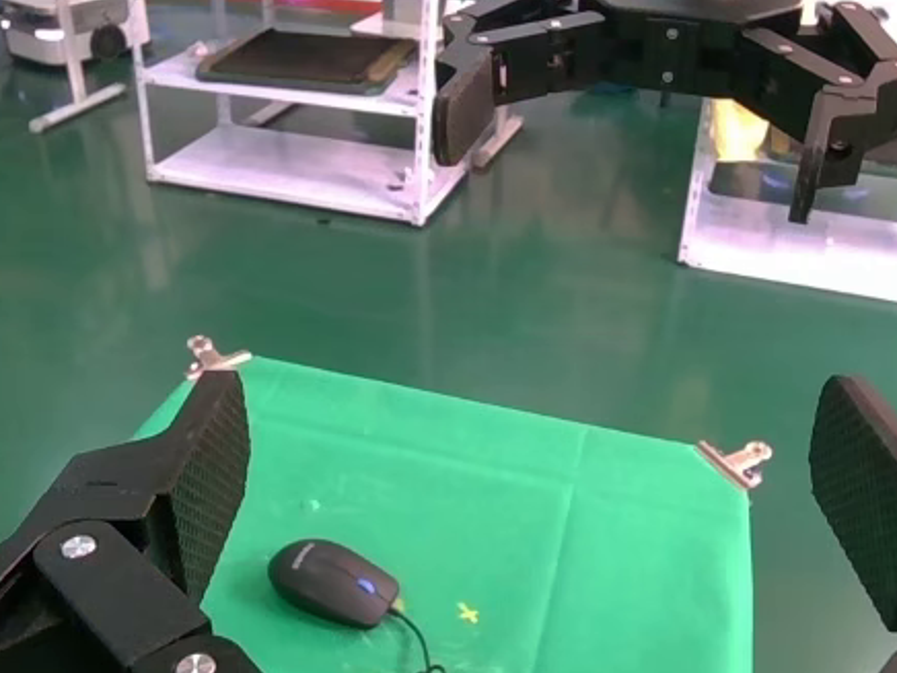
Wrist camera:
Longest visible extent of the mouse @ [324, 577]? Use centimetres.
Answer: 9.5 cm.
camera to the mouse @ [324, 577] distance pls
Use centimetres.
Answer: The depth is 67.2 cm.
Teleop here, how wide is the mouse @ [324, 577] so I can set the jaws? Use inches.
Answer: My estimate is 2.1 in.
